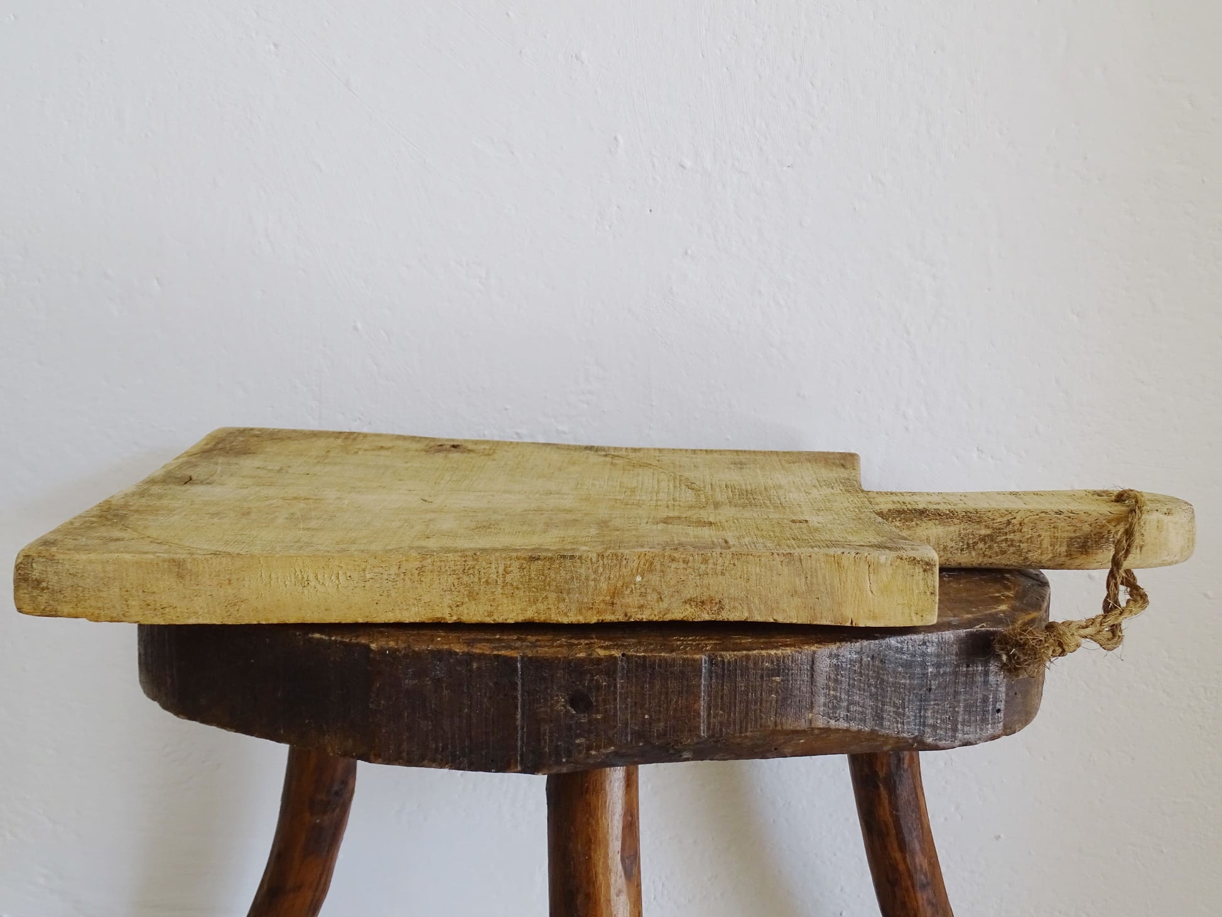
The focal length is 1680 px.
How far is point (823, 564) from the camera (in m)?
0.542
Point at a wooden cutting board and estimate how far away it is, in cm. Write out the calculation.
Location: (544, 539)
Edges: (22, 556), (1185, 531)
Apparent span = sqrt((1185 - 22)^2 + (556 - 531)^2) = 1163 px
Real span ≈ 40.5 cm
Depth = focal length * real span / apparent span = 1680 * 40.5 / 1163 = 58.5 cm
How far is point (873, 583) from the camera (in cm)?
53.9
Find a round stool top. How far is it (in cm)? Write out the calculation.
Location: (604, 686)
Edges: (145, 692), (1038, 680)
Apparent span = sqrt((1038 - 145)^2 + (692 - 680)^2) = 893 px
Real span ≈ 28.7 cm
Depth = focal length * real span / apparent span = 1680 * 28.7 / 893 = 54.0 cm
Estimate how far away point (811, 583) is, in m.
0.542
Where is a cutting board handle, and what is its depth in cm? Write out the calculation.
Location: (1038, 527)
Edges: (874, 510), (1194, 534)
Apparent span = sqrt((1194 - 874)^2 + (534 - 510)^2) = 321 px
Real span ≈ 11.9 cm
Depth = focal length * real span / apparent span = 1680 * 11.9 / 321 = 62.3 cm
